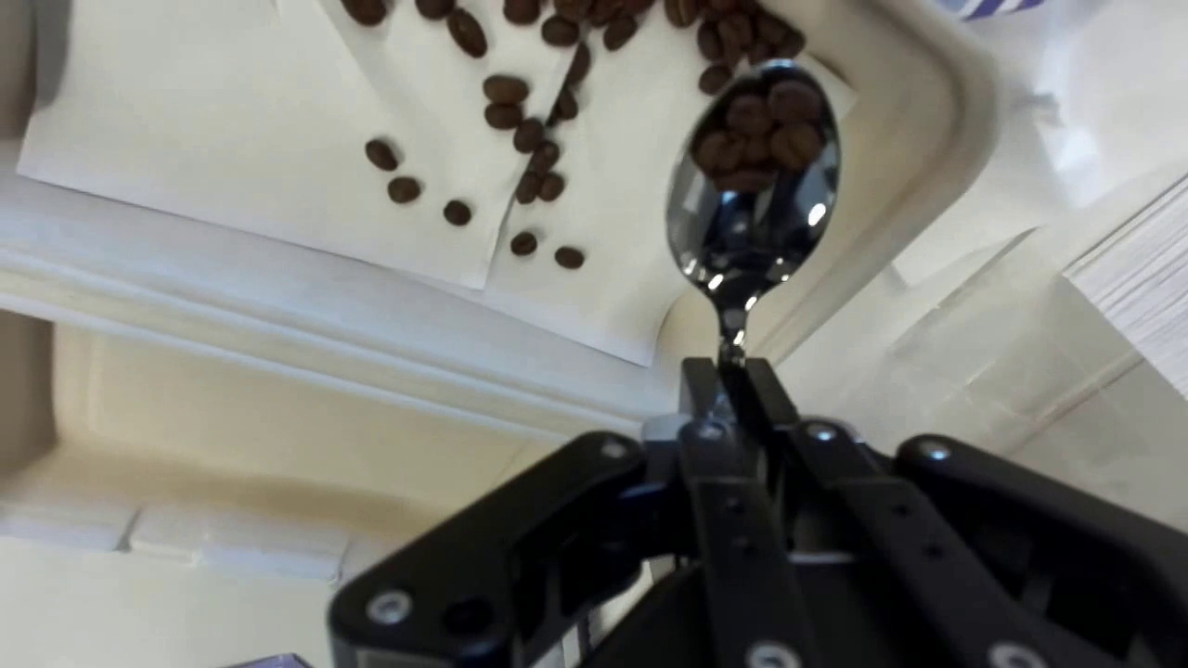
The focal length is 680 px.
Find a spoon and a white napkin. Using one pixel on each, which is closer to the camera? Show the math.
Spoon: pixel (753, 205), depth: about 14.7 cm
White napkin: pixel (208, 122), depth: about 18.3 cm
Comparison: 14.7 < 18.3
Answer: spoon
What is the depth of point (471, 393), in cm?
21.7
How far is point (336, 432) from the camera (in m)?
0.274
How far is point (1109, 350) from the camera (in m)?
0.294
